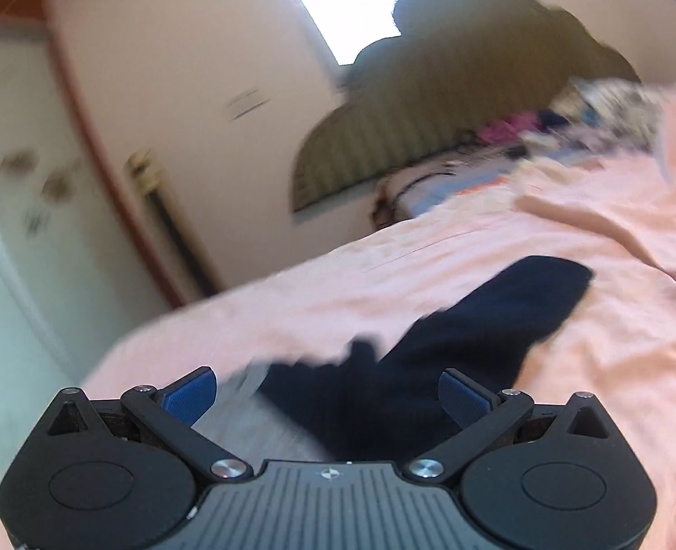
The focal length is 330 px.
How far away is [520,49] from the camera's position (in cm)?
108.5

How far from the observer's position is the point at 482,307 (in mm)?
283

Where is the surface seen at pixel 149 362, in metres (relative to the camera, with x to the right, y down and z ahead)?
(-0.369, 0.170, 0.571)

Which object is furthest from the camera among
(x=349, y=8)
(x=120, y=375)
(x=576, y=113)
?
(x=349, y=8)

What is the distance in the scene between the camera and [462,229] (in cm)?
49.9

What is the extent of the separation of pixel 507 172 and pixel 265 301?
0.708 meters

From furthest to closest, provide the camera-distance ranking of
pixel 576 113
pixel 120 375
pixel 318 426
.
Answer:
pixel 576 113
pixel 120 375
pixel 318 426

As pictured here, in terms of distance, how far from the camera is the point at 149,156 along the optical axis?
115.2cm

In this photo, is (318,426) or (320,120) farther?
(320,120)

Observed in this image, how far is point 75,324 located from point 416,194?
1224mm

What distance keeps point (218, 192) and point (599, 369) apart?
1464mm

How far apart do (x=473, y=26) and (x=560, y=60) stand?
463 mm

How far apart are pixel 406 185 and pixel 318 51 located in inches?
28.69

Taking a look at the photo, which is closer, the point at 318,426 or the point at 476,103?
the point at 318,426

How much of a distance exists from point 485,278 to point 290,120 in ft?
3.912

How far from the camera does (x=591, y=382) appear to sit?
177mm

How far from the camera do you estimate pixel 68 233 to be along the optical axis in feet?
3.360

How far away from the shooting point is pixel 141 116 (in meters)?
1.242

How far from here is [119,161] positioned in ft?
4.292

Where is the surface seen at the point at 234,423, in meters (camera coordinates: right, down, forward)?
(-0.107, 0.154, 0.315)

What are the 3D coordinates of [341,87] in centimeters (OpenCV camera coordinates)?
(2.1, -77.5, 124.3)

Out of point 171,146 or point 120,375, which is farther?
point 171,146

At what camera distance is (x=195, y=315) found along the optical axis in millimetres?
696
